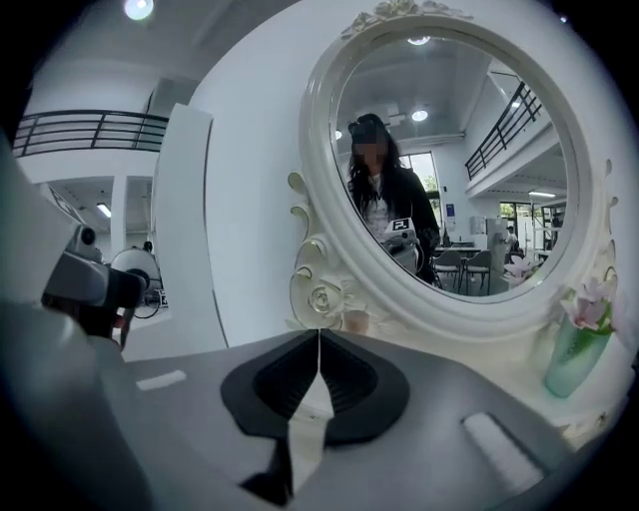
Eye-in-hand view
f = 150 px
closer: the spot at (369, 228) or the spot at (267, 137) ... The spot at (369, 228)
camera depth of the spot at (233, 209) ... 19 inches
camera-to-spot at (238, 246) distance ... 19 inches
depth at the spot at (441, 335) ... 6 inches
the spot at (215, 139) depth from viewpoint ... 23 inches
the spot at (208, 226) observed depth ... 26 inches
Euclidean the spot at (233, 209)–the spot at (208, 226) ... 12 inches
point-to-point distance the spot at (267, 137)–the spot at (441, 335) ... 22 inches
